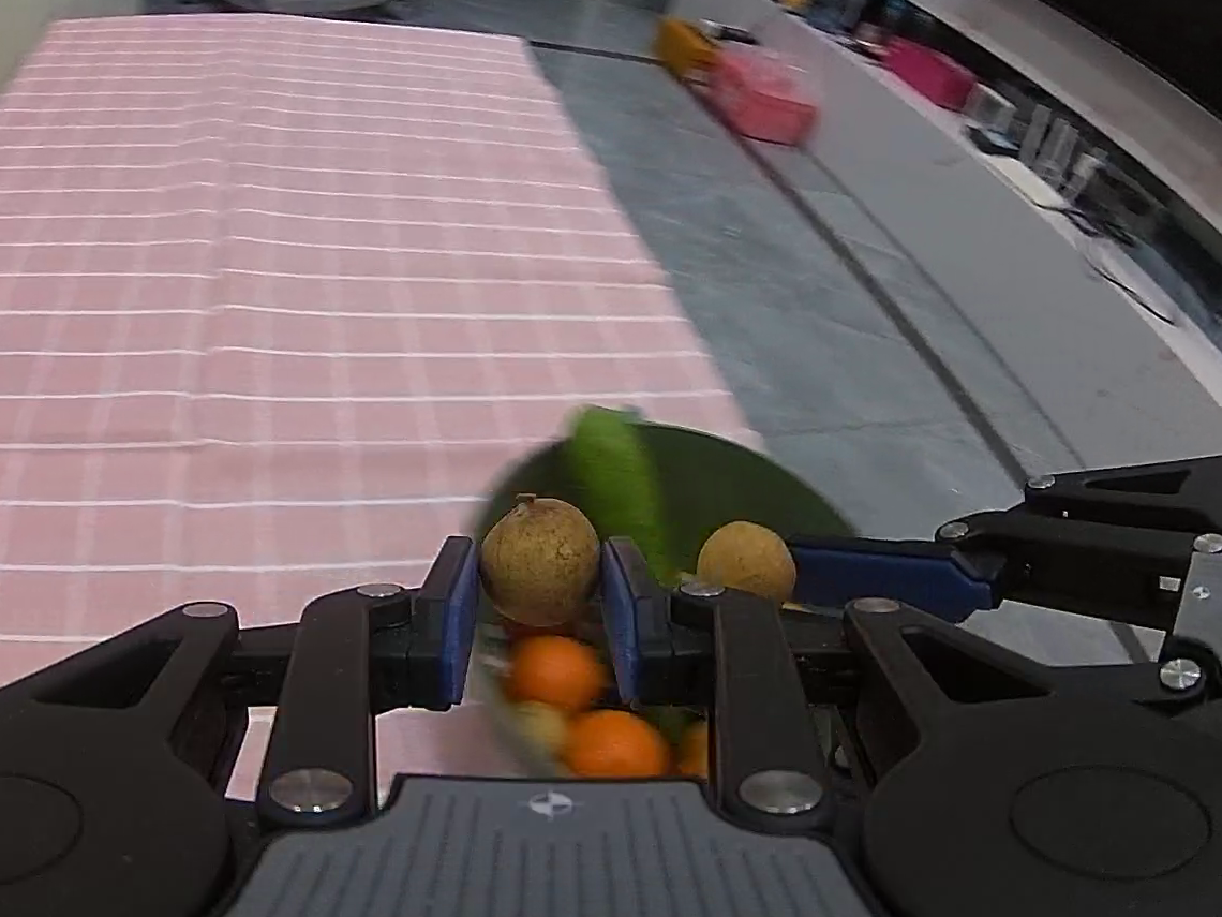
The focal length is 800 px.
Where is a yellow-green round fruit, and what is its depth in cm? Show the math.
Location: (541, 549)
Endpoints: (527, 625), (548, 498)
Span in pixels = √((548 - 527)² + (625 - 498)²) = 129 px
Physical span ≈ 2.5 cm
Depth = focal length · physical span / span in pixels = 800 · 2.5 / 129 = 15.5 cm
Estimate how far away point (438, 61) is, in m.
0.87
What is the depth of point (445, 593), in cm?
11.5
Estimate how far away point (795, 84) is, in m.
2.02
